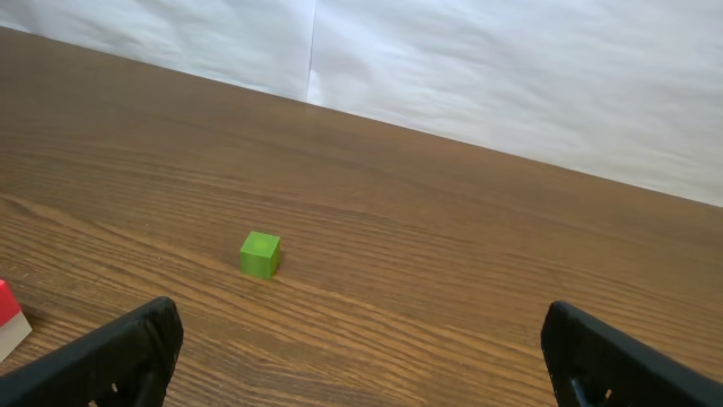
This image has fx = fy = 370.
Q: Guess how far the green cube seen at 262,244 is from the lens.
(A) 12.5cm (B) 7.9cm (C) 19.9cm (D) 31.5cm
A: (D) 31.5cm
Q: Check whether the green cube seen at 262,244 measures more than 6cm from side to side.
(A) Yes (B) No
A: (B) No
